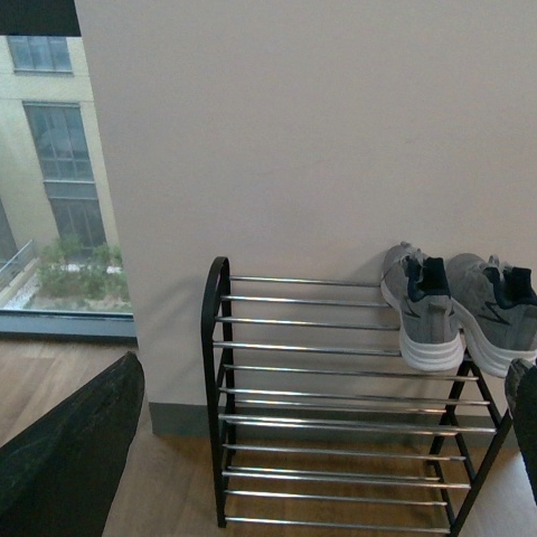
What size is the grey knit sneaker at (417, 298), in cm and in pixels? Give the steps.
True size ≈ 20.6 cm
Edge pixels: (403, 242), (435, 370)
Size in the image = √((435 − 403)² + (370 − 242)²) = 132 px
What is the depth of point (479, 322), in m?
0.591
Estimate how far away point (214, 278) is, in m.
0.690
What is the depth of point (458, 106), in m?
0.621
